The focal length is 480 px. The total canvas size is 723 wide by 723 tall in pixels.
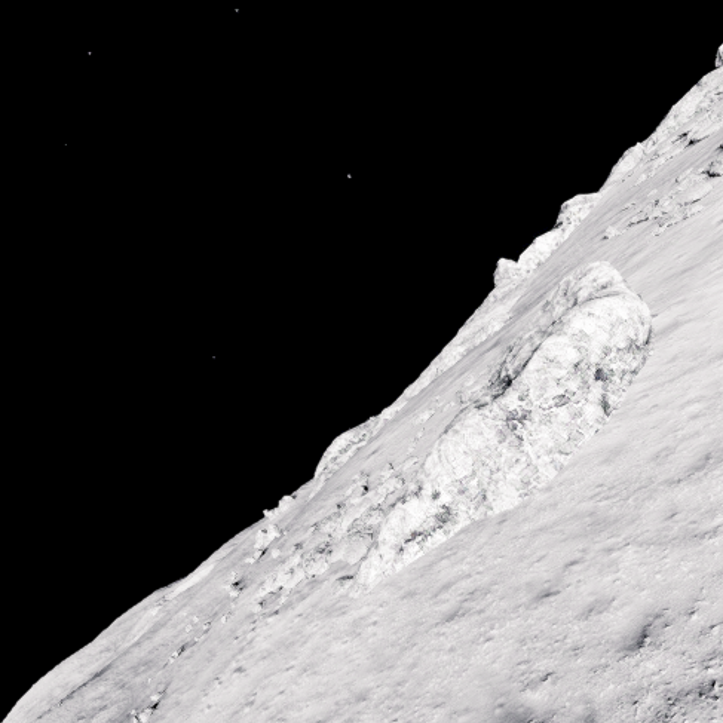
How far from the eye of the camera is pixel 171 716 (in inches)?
601

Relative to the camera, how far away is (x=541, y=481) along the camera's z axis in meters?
11.8

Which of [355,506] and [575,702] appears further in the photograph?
[355,506]

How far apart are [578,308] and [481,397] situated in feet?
12.6

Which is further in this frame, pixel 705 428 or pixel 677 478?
pixel 705 428

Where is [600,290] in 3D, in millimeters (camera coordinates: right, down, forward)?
(8576, -2471, 16971)

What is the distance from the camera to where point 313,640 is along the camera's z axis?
42.1 ft

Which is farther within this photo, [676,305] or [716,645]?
[676,305]

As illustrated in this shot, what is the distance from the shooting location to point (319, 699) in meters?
10.3

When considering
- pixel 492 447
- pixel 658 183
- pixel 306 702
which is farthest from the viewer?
pixel 658 183

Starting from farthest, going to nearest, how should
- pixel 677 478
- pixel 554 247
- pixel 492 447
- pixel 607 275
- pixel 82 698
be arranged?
1. pixel 82 698
2. pixel 554 247
3. pixel 607 275
4. pixel 492 447
5. pixel 677 478

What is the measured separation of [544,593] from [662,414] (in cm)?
551

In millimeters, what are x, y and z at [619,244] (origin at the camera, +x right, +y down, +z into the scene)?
(12818, -5683, 23643)

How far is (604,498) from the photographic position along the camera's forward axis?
986cm

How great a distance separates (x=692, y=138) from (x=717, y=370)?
1086 inches

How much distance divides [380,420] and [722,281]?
21065 mm

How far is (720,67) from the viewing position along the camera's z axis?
6249 centimetres

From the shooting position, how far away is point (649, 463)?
9.90 meters

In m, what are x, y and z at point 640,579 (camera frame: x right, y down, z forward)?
(4.61, 3.61, 7.38)

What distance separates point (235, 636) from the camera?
17.2 meters

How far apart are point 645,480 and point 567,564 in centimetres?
251

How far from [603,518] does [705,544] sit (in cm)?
223

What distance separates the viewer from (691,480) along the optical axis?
8.63 meters
